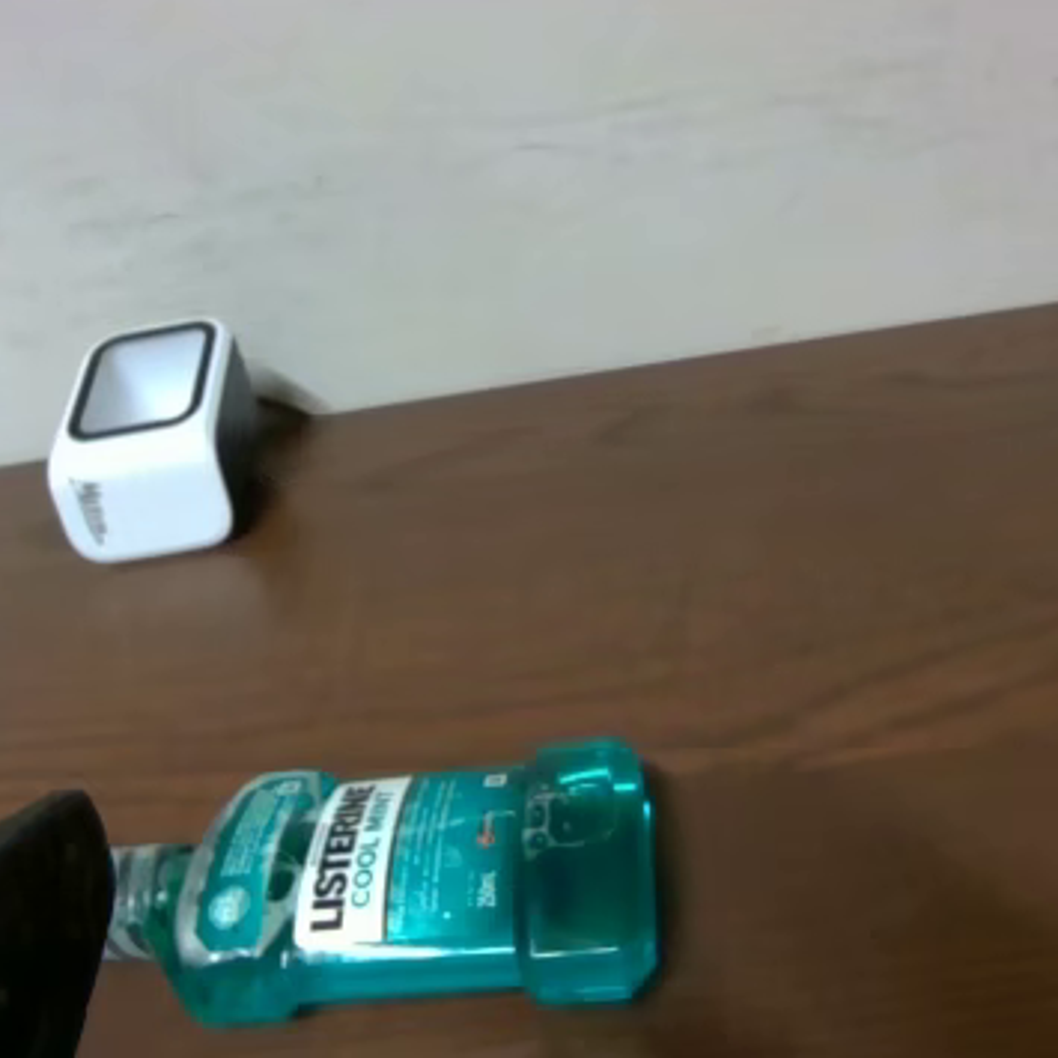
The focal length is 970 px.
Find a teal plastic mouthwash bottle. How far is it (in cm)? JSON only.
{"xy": [454, 880], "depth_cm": 25.1}
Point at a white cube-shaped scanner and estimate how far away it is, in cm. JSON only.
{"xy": [150, 460], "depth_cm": 46.7}
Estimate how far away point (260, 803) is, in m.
0.282
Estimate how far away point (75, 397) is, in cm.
50.4
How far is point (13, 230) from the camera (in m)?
0.559
